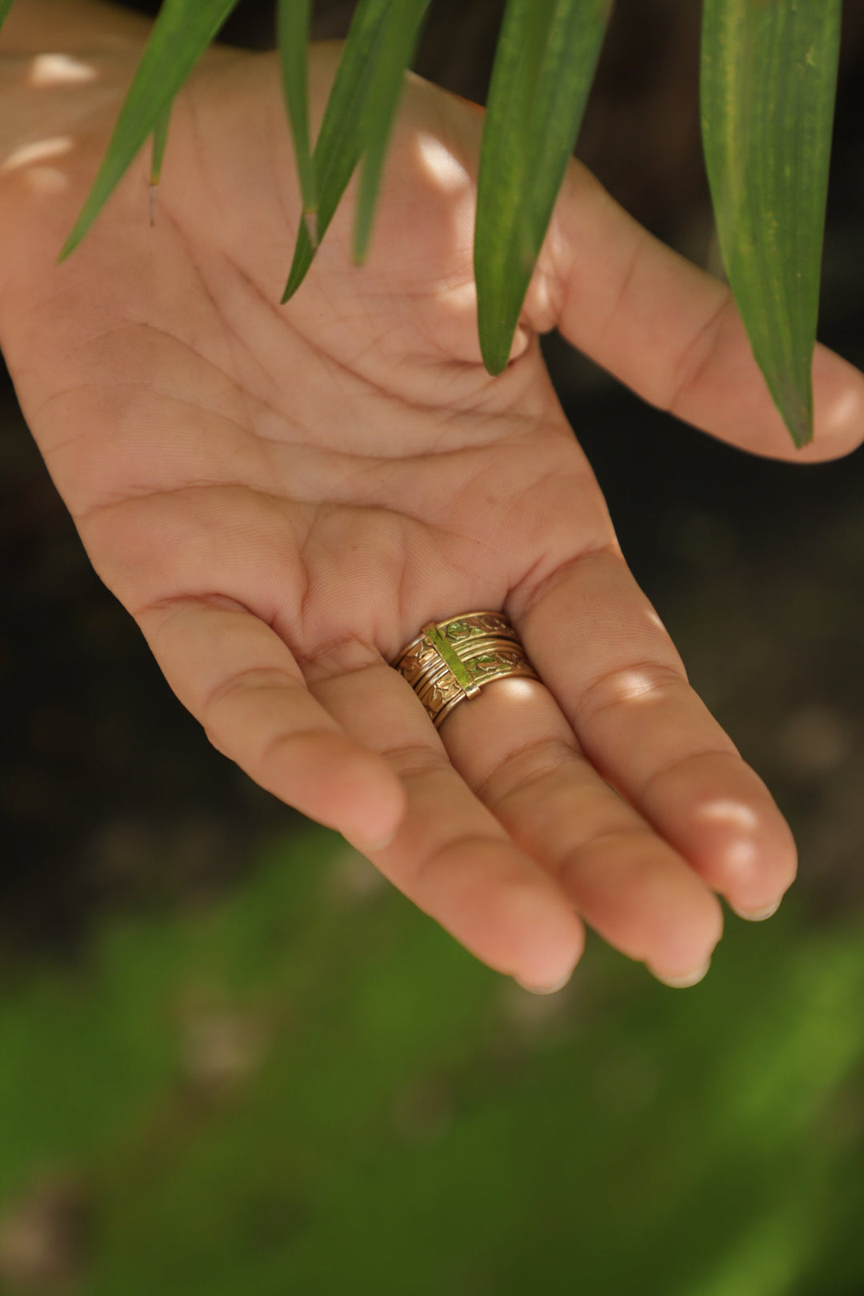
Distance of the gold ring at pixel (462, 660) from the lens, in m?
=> approx. 0.277 m
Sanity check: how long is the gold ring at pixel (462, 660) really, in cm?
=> approx. 2.0 cm
